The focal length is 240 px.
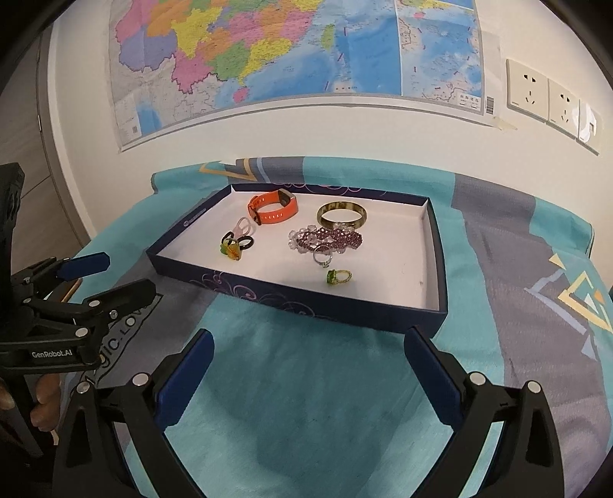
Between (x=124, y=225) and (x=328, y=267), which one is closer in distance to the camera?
(x=328, y=267)

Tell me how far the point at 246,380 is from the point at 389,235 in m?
0.207

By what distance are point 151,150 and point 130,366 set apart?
0.576m

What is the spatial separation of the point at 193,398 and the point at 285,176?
1.192 feet

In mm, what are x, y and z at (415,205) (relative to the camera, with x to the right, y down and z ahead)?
(137, -75, 270)

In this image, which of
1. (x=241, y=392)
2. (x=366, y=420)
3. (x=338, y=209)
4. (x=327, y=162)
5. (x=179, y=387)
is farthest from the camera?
(x=327, y=162)

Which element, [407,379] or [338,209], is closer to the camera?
[407,379]

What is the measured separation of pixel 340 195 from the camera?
300 millimetres

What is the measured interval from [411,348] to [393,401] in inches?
2.01

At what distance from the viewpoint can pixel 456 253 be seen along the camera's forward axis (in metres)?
0.220

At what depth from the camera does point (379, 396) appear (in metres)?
0.127

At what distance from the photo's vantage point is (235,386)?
0.141 metres

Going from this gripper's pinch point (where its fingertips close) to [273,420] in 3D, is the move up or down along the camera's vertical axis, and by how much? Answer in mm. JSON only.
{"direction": "down", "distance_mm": 60}

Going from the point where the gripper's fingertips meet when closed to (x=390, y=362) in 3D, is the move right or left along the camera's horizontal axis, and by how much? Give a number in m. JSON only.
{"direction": "right", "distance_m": 0.056}

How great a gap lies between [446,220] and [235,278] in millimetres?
260

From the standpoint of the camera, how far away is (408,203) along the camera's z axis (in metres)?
0.273

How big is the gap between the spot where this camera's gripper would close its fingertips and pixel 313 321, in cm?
4.9

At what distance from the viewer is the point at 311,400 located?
13.1 centimetres

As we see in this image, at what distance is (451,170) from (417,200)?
12.1 cm

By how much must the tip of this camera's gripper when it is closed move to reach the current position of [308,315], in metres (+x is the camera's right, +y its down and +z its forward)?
(0.000, 0.003, 0.051)

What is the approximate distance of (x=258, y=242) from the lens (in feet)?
0.862

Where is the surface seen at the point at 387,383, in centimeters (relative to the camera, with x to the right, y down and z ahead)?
(5.2, 7.7, 13.3)

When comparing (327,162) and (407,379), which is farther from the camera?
(327,162)

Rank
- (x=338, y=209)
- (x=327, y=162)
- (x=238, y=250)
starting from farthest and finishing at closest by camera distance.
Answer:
(x=327, y=162)
(x=338, y=209)
(x=238, y=250)

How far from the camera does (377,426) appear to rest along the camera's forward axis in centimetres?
11.2

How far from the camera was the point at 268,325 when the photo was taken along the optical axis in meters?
0.179

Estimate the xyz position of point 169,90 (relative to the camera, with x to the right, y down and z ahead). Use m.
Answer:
(-0.310, -0.392, 0.349)
